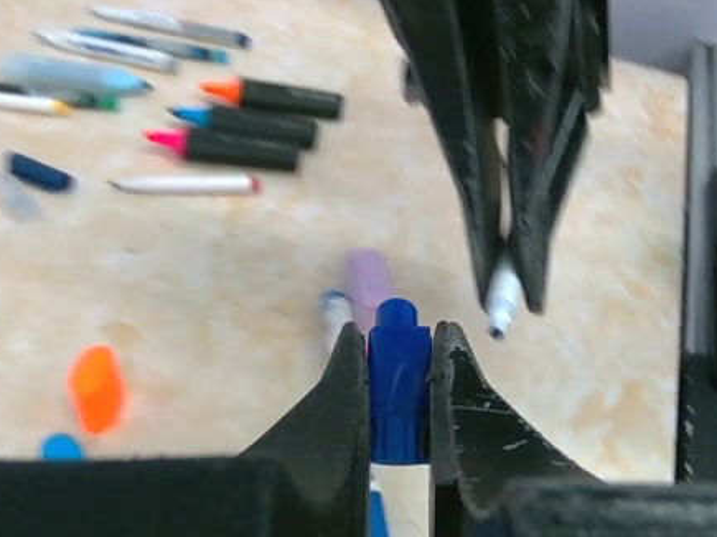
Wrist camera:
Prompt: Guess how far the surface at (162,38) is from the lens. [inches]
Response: Approximately 22 in.

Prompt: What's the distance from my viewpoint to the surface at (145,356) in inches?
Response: Approximately 14 in.

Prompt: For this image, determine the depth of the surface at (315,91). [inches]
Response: Approximately 20 in.

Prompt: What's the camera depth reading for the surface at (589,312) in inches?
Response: Approximately 16 in.

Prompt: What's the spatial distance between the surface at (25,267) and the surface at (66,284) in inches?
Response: Approximately 1 in.

